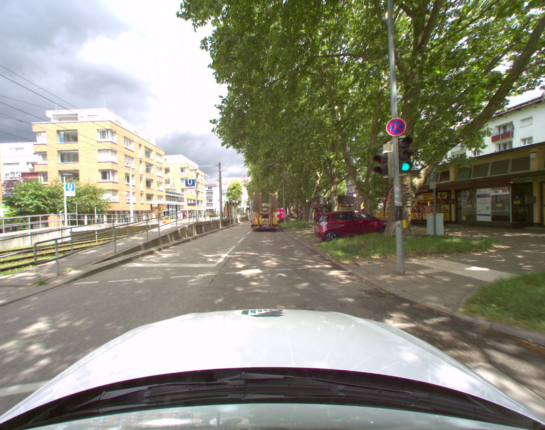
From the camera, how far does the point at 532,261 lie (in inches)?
258

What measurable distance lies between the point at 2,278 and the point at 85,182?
34169mm

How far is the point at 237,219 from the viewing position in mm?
41439

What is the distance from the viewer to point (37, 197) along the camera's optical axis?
862 inches

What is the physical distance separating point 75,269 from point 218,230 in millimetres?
17394

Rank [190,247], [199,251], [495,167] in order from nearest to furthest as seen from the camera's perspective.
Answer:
[199,251], [190,247], [495,167]

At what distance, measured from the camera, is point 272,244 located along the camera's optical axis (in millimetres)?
13112

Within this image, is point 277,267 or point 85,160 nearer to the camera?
point 277,267

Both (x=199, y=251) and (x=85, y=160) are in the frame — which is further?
(x=85, y=160)

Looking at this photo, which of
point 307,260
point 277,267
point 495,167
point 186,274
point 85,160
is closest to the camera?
point 186,274

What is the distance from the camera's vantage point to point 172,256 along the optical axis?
931 cm

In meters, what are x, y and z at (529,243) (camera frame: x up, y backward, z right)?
(-0.91, -8.77, 8.30)

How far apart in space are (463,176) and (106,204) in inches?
1384

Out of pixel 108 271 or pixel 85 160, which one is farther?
pixel 85 160

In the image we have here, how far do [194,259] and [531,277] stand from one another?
8310 millimetres

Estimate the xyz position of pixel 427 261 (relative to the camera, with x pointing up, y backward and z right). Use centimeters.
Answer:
(-127, -728, 422)

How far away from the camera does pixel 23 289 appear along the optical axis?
196 inches

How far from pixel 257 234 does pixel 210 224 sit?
4.93 m

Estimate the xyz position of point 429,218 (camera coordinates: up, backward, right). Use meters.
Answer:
(-0.13, -11.73, 6.90)

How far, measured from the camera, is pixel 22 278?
5908mm

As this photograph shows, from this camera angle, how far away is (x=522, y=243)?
891 centimetres

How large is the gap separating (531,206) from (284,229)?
16.5 m

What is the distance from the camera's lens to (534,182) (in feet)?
43.0
